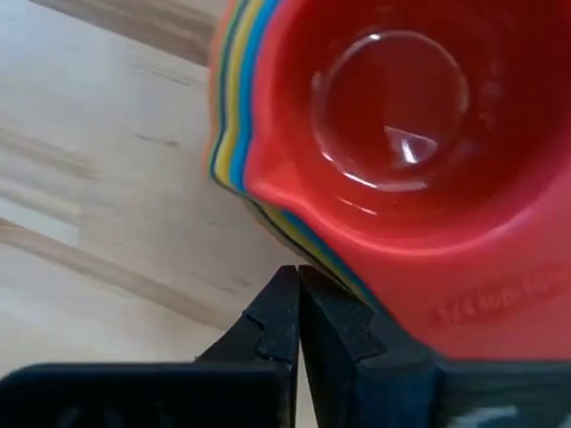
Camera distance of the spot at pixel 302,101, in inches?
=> Roughly 4.8 in.
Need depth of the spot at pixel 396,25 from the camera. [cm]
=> 12.3 cm from the camera.
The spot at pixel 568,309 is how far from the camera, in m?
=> Approximately 0.100 m.
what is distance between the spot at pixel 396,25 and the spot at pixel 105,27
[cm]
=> About 10.2 cm.
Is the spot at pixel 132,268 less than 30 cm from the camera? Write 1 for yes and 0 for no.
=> 1
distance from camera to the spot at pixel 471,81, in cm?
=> It's about 12.4 cm away.
